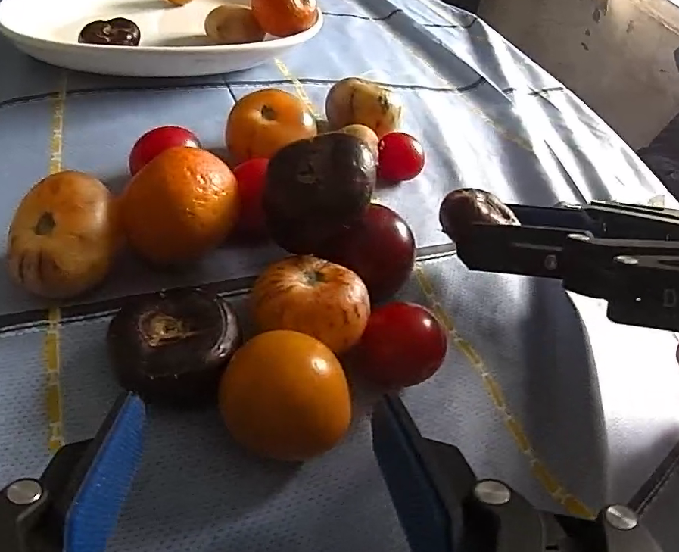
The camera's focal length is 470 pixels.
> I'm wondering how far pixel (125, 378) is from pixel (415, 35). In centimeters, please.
45.4 centimeters.
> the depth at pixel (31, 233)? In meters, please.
0.134 meters.
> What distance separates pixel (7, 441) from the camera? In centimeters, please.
11.2 centimeters.
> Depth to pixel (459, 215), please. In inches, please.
7.4 inches.
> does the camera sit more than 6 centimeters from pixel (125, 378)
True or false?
True.
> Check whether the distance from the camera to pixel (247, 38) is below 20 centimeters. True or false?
False.
